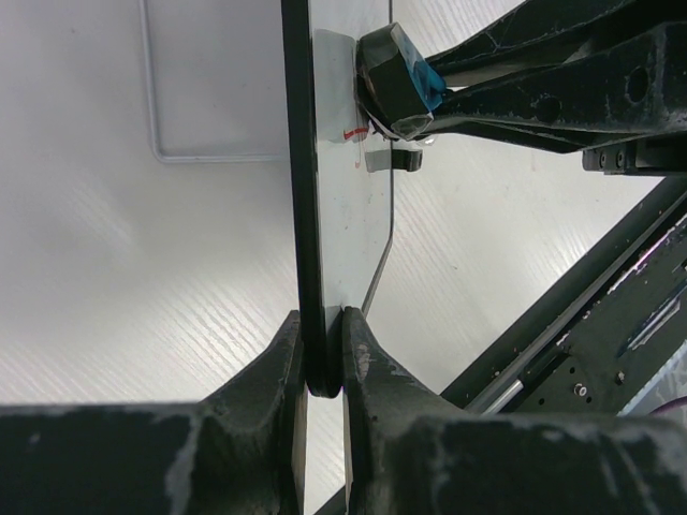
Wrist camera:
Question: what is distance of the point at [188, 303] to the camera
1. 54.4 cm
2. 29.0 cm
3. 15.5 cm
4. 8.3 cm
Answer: 2. 29.0 cm

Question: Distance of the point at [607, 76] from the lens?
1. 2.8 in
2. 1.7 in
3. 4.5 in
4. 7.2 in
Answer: 3. 4.5 in

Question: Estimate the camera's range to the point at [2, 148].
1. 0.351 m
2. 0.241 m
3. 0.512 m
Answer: 2. 0.241 m

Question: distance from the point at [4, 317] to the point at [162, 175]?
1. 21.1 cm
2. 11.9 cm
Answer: 2. 11.9 cm

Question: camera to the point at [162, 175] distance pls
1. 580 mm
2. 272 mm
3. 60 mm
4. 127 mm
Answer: 2. 272 mm

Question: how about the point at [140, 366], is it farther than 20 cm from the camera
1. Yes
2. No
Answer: 1. Yes

